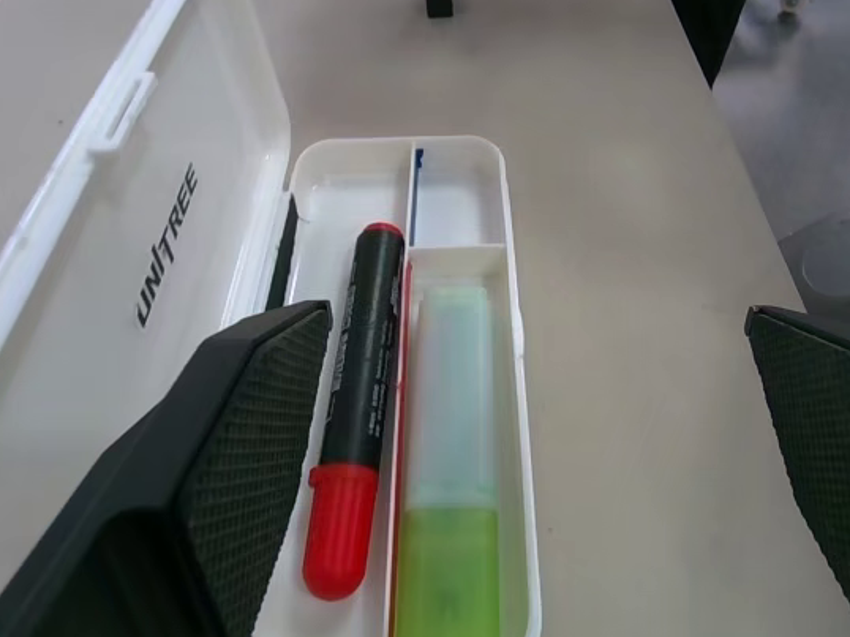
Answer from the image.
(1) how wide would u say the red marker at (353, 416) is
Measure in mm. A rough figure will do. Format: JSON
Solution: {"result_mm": 16}
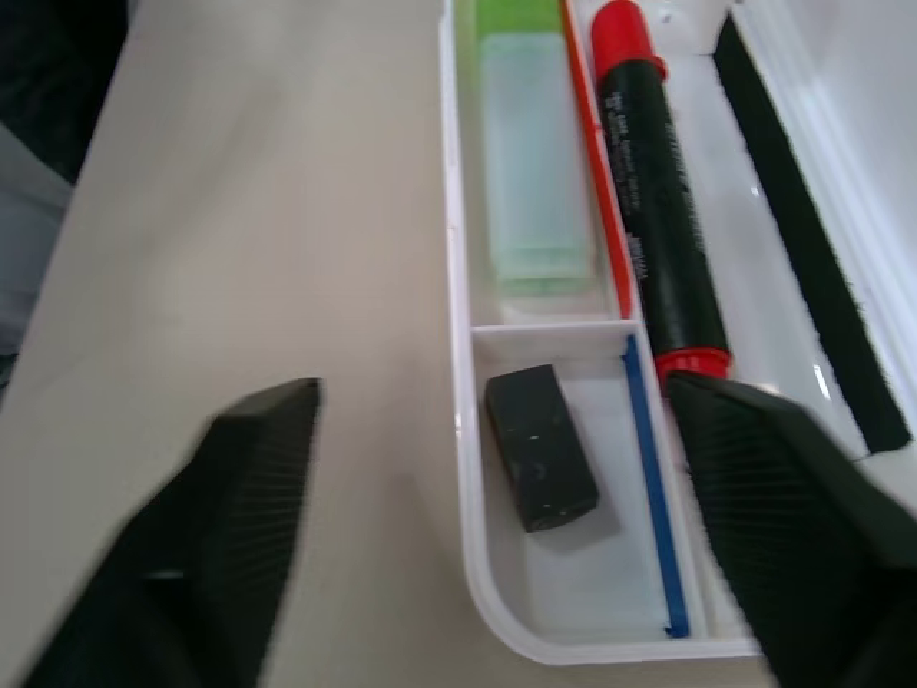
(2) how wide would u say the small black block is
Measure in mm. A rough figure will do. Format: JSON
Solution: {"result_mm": 17}
